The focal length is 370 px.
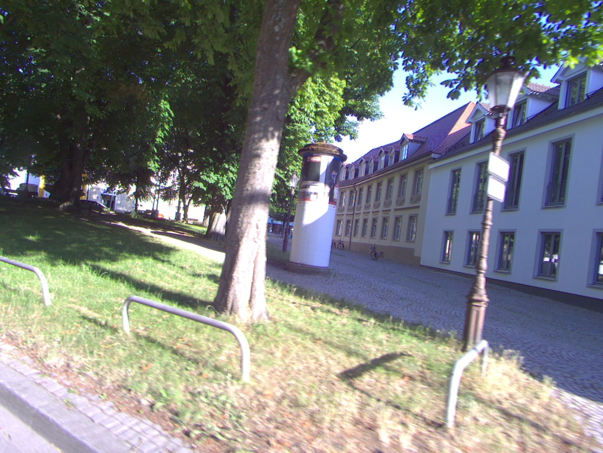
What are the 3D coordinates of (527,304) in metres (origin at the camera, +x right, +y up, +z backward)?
(7.82, -2.58, -13.00)

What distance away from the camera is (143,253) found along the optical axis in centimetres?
1012

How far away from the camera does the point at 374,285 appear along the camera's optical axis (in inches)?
466

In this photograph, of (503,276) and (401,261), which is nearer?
(503,276)

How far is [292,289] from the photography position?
8.12 m

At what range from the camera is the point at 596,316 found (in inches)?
471

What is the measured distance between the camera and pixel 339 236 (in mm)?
44949

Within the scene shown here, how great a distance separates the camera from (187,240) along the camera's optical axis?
54.3ft

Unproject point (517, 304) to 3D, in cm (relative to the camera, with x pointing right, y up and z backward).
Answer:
(717, -250, -1245)

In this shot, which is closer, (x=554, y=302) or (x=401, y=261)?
(x=554, y=302)

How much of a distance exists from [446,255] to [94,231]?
19444 millimetres

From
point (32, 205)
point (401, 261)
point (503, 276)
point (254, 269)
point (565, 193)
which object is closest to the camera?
point (254, 269)

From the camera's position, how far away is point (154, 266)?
8.67m

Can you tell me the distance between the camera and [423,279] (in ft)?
57.8

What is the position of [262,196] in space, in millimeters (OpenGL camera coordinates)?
(-486, 355, -4674)

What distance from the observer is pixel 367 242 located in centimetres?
3668

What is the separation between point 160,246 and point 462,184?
58.4 ft

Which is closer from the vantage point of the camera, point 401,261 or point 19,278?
point 19,278

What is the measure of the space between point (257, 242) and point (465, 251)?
19.1 meters

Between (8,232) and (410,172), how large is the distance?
2574 cm

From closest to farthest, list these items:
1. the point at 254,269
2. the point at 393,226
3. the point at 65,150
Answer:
1. the point at 254,269
2. the point at 65,150
3. the point at 393,226

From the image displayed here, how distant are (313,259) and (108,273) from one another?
6512mm

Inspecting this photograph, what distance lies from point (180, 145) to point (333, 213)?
85.1 ft
